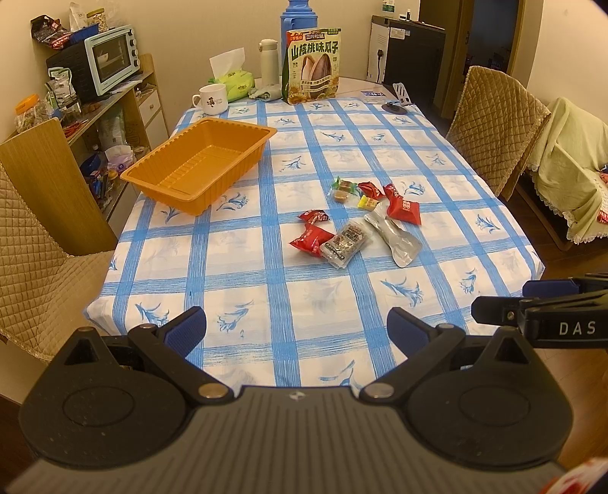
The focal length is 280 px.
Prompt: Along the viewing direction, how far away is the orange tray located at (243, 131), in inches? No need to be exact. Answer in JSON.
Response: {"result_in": 23}

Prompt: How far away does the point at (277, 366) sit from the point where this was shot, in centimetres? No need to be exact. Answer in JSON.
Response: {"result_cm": 31}

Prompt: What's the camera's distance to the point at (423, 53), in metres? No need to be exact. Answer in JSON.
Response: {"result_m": 1.02}

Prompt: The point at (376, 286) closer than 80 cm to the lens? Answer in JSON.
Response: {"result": true}

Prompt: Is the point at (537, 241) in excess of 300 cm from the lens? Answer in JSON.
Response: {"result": false}

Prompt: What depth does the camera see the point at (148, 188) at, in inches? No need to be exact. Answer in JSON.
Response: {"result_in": 17}

